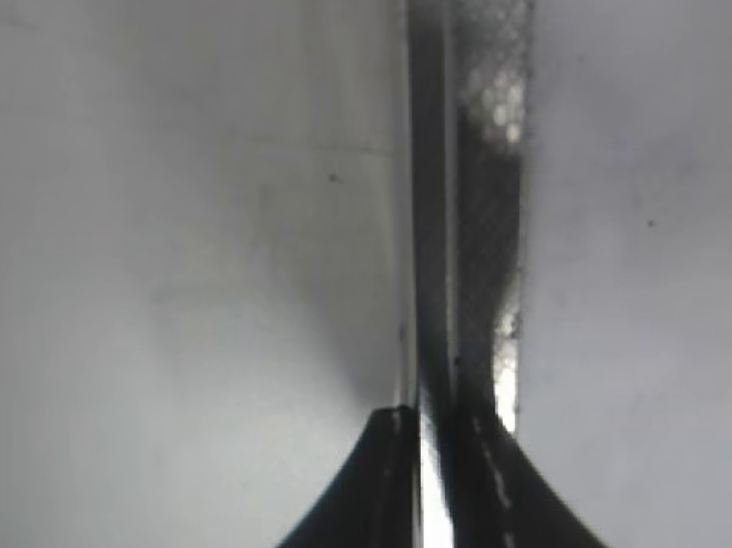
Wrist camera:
In this photo, of point [146, 384] and point [652, 6], the more distant one is point [146, 384].
Point [17, 246] is at a depth of 113 millimeters.
The distance from the camera to point [621, 431] comes out to 123 millimeters.
The camera is separated from point [419, 321] by 115 millimeters.
In this image, the depth of point [457, 220] is roughly 107 millimeters.
